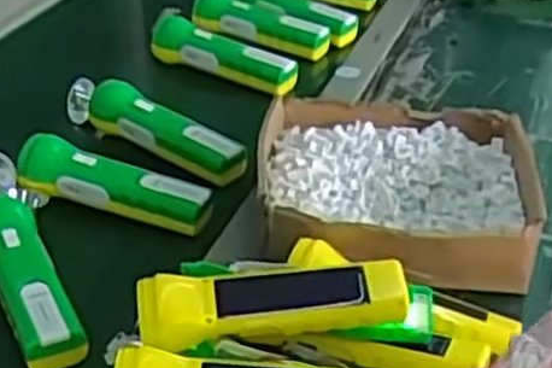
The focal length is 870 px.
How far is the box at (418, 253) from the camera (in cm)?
70.6
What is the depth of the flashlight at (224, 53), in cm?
92.9
